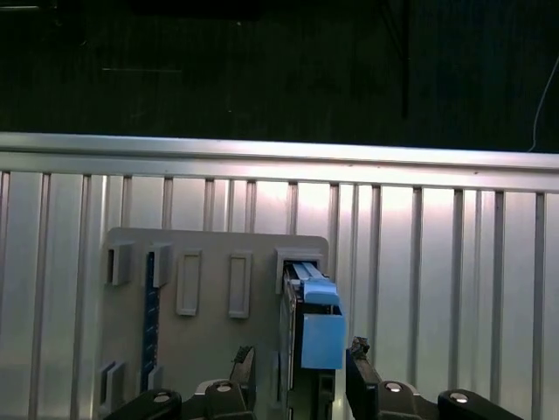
If you measured straight from the spot at x=279, y=360 to the disk seen at x=307, y=306 with a ruler, what would you get? Tell me briefly.
=> My estimate is 161 mm.
Guess how far the disk seen at x=307, y=306 is from the lens. Tell me briefly.
=> That's 172 mm.
Which object, the spot at x=265, y=323 or the spot at x=265, y=44, has more distance to the camera? Tell me briefly.
=> The spot at x=265, y=44 is more distant.
From the camera, how far is the spot at x=518, y=89? Tell me briefly.
=> The spot at x=518, y=89 sits about 1180 mm away.
